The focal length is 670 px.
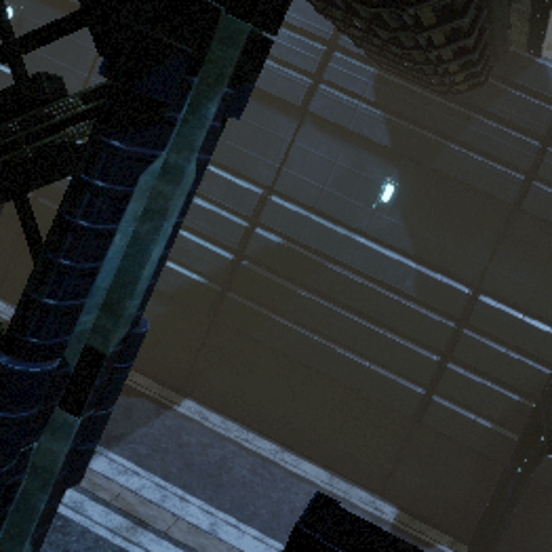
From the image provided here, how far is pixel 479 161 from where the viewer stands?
52.6 ft

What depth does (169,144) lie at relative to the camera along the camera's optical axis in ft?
14.5

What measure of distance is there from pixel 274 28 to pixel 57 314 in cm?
234

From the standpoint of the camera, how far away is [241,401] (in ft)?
63.1

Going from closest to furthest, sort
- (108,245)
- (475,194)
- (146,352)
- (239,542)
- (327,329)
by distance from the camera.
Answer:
(108,245) < (239,542) < (475,194) < (327,329) < (146,352)

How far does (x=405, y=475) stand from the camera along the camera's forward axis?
17967 mm

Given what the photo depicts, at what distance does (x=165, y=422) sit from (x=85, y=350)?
13.3 m

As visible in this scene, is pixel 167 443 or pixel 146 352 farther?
pixel 146 352

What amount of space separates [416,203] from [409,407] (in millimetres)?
5215

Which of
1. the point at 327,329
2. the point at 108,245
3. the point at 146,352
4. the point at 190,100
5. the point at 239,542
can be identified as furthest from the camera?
the point at 146,352

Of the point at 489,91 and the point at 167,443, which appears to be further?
the point at 167,443

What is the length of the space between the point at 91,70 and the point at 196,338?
790cm

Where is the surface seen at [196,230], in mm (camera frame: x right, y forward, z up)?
(-1936, 18821, 1301)

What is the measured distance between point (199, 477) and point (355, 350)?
15.1 feet

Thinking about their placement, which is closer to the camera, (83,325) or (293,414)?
(83,325)

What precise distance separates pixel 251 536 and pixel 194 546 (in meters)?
1.36

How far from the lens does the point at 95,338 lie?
205 inches

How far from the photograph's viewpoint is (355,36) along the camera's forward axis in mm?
11989

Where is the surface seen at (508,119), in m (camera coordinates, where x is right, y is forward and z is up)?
(5.74, 15.62, 3.88)

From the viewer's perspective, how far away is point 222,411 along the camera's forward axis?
64.3ft

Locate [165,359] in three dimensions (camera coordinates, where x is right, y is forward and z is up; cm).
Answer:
(-275, 1984, -211)

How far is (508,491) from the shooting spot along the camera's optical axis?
53.5 ft

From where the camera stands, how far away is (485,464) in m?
17.2
